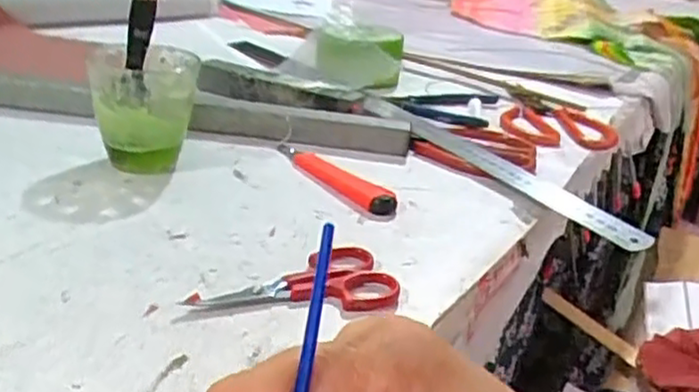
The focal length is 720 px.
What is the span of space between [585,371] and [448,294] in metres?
1.01

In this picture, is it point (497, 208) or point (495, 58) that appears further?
point (495, 58)

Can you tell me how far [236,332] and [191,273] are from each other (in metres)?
0.06

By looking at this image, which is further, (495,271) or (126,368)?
(495,271)

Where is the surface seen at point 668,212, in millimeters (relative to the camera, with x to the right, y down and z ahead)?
(555, 29, 1246)

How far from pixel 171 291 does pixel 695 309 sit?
653mm

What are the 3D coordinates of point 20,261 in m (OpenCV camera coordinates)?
(-0.194, 0.039, 0.422)

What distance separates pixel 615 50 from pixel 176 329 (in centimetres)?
96.7

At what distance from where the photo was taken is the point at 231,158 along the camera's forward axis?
1.977ft

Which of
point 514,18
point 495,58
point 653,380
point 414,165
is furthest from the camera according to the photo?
point 514,18

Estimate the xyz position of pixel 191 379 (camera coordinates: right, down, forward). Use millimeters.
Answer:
(-76, 88, 345)

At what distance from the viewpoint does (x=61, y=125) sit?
2.072ft

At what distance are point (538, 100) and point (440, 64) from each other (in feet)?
0.55

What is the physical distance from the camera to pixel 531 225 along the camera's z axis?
53.1cm

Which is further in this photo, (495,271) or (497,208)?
(497,208)

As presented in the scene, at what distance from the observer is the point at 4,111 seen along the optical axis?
0.65 meters

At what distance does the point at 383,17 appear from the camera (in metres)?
1.38

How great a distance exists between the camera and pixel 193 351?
360 millimetres

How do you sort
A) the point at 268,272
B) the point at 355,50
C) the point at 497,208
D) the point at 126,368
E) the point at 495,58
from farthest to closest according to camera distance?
the point at 495,58, the point at 355,50, the point at 497,208, the point at 268,272, the point at 126,368

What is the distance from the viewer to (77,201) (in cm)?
49.8

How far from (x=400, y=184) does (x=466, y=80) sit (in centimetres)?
32.1

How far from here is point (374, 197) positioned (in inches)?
20.58

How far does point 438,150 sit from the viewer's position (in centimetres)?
63.3
